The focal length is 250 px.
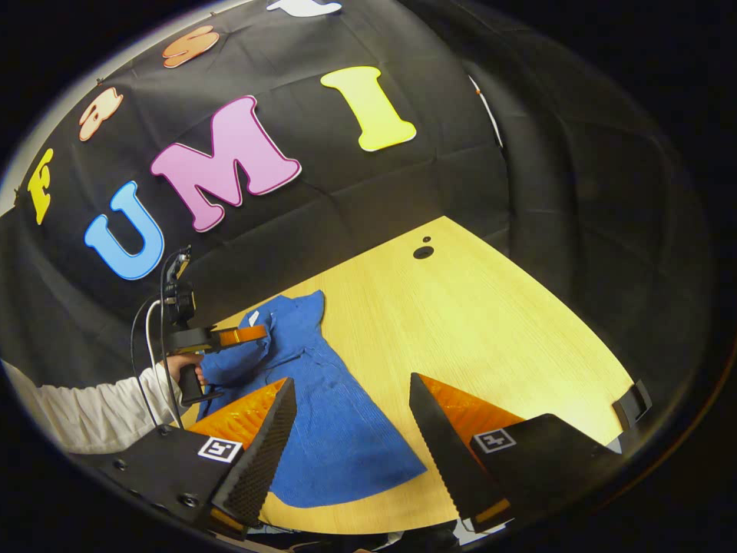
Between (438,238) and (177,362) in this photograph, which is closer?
(177,362)

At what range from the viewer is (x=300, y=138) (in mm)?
493

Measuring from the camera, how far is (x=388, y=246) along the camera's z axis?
0.71 metres

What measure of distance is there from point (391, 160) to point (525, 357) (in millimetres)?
583

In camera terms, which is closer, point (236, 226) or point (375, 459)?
point (375, 459)

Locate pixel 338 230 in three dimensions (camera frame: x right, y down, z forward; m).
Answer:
(-0.084, -0.147, 0.682)

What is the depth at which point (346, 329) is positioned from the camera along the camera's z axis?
1.607 feet

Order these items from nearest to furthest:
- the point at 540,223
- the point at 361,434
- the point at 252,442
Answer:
1. the point at 252,442
2. the point at 361,434
3. the point at 540,223

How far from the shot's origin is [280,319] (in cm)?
60.3

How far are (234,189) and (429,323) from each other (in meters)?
0.58

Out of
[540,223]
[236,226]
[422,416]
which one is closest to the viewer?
[422,416]

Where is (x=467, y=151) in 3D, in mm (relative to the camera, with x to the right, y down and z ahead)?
(307, -422, 607)

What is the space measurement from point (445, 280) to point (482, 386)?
0.27 m

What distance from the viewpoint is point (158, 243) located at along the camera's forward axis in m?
0.54

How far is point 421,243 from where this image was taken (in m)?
0.65

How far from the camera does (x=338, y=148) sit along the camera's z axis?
0.53m

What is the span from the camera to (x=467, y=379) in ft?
0.96

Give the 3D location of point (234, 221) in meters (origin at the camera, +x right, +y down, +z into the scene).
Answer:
(-0.362, -0.175, 0.585)

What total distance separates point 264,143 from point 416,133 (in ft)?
1.28

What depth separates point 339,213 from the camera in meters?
0.65

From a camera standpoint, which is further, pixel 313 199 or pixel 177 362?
pixel 313 199

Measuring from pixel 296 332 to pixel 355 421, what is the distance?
0.939 ft

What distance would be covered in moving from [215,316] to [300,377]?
559 mm
